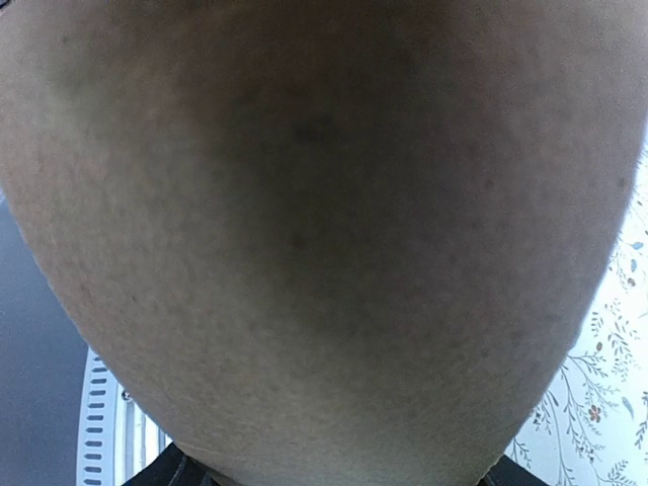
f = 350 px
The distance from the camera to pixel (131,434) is 207 mm.
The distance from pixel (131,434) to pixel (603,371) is 386 mm.
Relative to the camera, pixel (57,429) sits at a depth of 205 mm.
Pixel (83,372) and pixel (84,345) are 29 mm apart.
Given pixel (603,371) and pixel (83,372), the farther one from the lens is pixel (83,372).
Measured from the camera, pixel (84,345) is 263 mm away.
